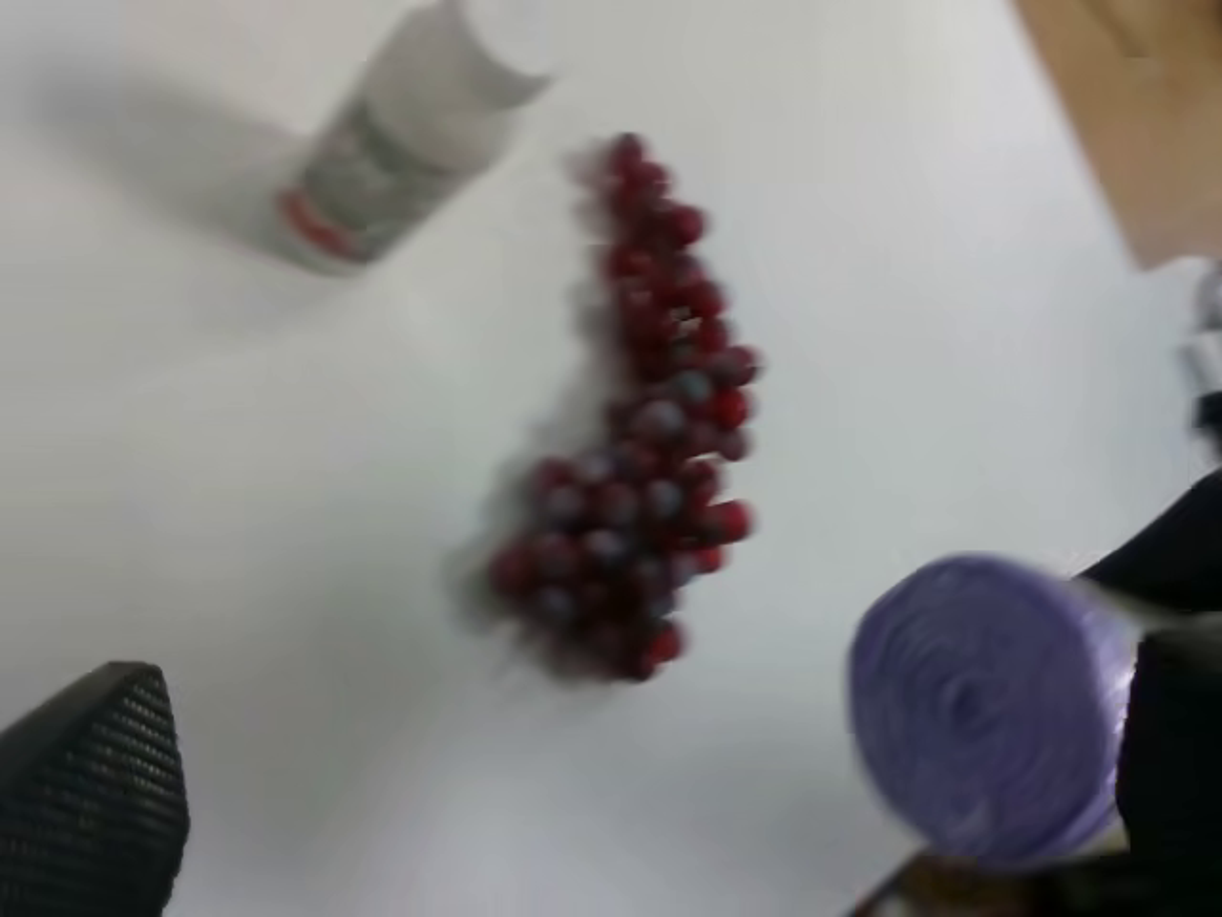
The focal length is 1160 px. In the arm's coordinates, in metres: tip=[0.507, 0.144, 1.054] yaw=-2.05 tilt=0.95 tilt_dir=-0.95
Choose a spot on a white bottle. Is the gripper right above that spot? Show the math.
White bottle: at (426, 123)
Spot straight below the gripper: (93, 900)
Offset right in the picture ≈ 0.047 m
Offset up in the picture ≈ 0.228 m
Picture right, in the arm's axes = (cos(yaw), sin(yaw)) = (cos(-2.05), sin(-2.05)) = (-0.461, -0.887)
Picture up, in the arm's axes = (-sin(yaw), cos(yaw)) = (0.887, -0.461)
Move = offset right · picture right + offset up · picture up = 0.047 · (-0.461, -0.887) + 0.228 · (0.887, -0.461) = (0.181, -0.147) m
Target = tip + move = (0.507, 0.144) + (0.181, -0.147) = (0.688, -0.003) m
Length of the move = √(0.181² + (-0.147)²) = 0.233 m
Lined up (within 0.02 m)? 0.233 ≥ 0.02, so no
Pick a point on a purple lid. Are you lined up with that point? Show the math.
Purple lid: at (990, 669)
Spot straight below the gripper: (93, 900)
Offset right in the picture ≈ 0.121 m
Offset up in the picture ≈ 0.029 m
Picture right, in the arm's axes = (cos(yaw), sin(yaw)) = (cos(-2.05), sin(-2.05)) = (-0.461, -0.887)
Picture up, in the arm's axes = (-sin(yaw), cos(yaw)) = (0.887, -0.461)
Move = offset right · picture right + offset up · picture up = 0.121 · (-0.461, -0.887) + 0.029 · (0.887, -0.461) = (-0.030, -0.121) m
Target = tip + move = (0.507, 0.144) + (-0.030, -0.121) = (0.477, 0.023) m
Length of the move = √((-0.030)² + (-0.121)²) = 0.125 m
Lined up (within 0.02 m)? 0.125 ≥ 0.02, so no
